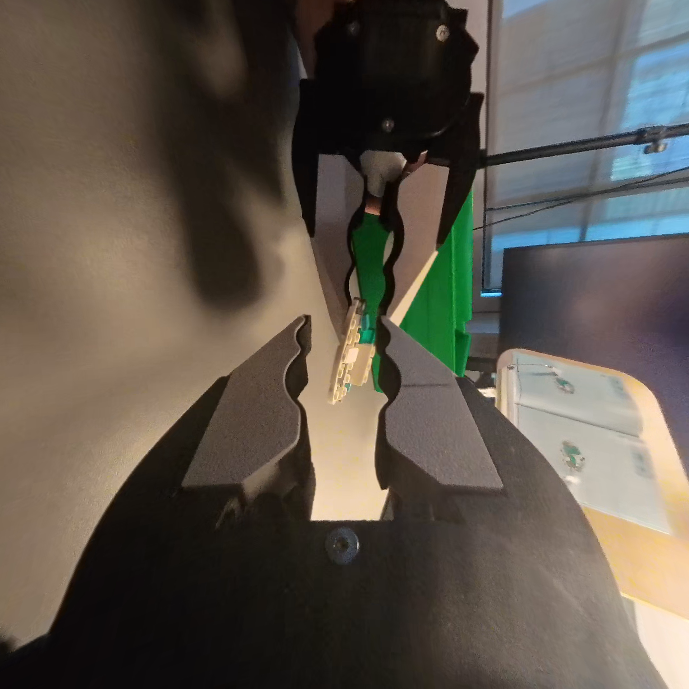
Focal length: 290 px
The spot at pixel (498,38) is farther from the camera than the spot at pixel (416,44) by 1.76m.
The spot at pixel (0,320) sits 0.09m from the camera.
Seen from the camera, the spot at pixel (617,188) lies at a depth of 2.05m.
The spot at pixel (581,327) and the spot at pixel (0,320) are 1.60m apart.
Relative to the spot at pixel (577,418), the spot at pixel (658,401) is further back by 0.80m.
